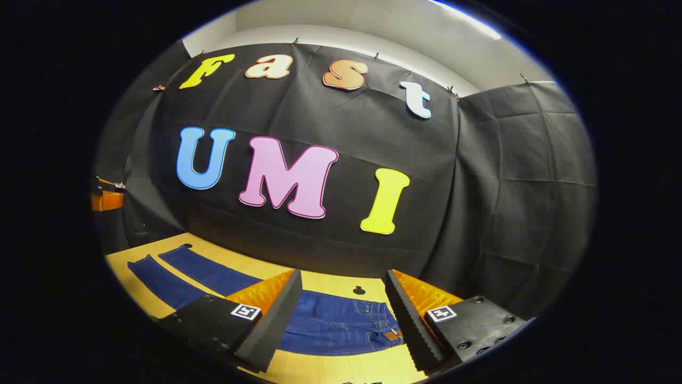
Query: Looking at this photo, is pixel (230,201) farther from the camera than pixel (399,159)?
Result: Nope
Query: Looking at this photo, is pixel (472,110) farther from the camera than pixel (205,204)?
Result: Yep
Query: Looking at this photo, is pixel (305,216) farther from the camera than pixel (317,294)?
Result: Yep
